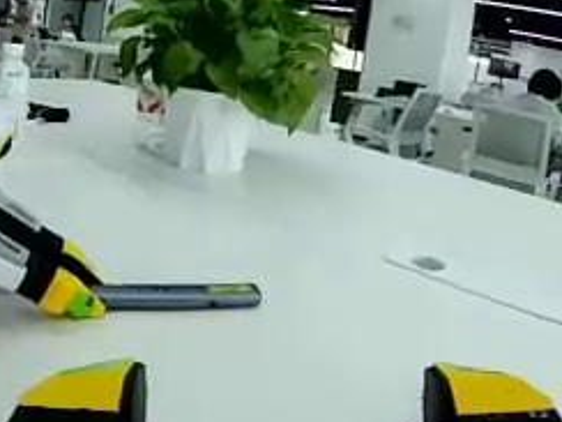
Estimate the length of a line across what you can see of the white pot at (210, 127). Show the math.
Actual size ≈ 13.6 cm
Opposite edges: (163, 126), (248, 138)
Size in pixels = √((248 - 163)² + (138 - 126)²) = 86 px
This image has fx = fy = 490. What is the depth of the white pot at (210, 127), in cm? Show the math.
Distance = focal length × actual size / size in pixels = 490 × 13.6 / 86 = 77.5 cm
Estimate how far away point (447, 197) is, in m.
0.831
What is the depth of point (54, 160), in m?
0.684
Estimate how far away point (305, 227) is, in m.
0.584
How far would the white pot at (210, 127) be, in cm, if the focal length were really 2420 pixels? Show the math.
Distance = focal length × actual size / size in pixels = 2420 × 13.6 / 86 = 382.7 cm
